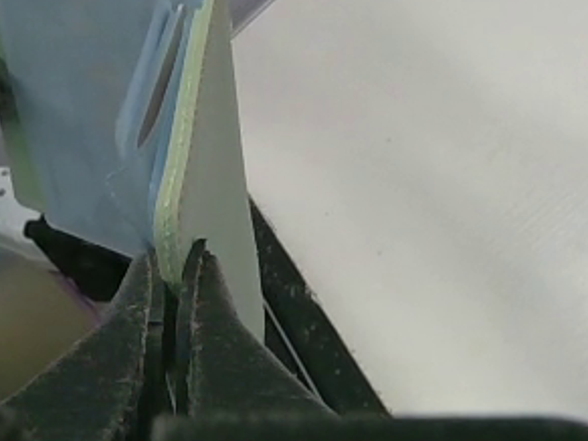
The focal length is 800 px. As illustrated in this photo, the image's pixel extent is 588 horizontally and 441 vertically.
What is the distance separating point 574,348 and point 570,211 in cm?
8.4

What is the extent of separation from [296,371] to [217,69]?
0.398 m

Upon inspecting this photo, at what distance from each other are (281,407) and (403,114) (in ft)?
1.713

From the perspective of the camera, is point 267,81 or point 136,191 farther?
point 267,81

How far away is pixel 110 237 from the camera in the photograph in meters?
0.231

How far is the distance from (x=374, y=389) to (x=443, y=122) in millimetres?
193

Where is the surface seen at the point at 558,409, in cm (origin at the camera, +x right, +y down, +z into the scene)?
(13.5, 9.6, 42.9)

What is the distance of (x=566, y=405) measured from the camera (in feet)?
1.405

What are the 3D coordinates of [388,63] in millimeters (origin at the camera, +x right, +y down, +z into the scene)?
(73, -122, 622)

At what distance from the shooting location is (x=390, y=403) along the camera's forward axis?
0.482 meters

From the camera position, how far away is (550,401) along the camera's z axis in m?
0.434

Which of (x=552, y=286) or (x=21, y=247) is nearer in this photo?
(x=552, y=286)

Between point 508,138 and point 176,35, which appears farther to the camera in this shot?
point 508,138

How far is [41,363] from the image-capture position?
2.213 ft

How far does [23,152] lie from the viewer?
0.227m

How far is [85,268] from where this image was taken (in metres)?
0.513

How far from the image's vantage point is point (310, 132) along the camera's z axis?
0.634 meters
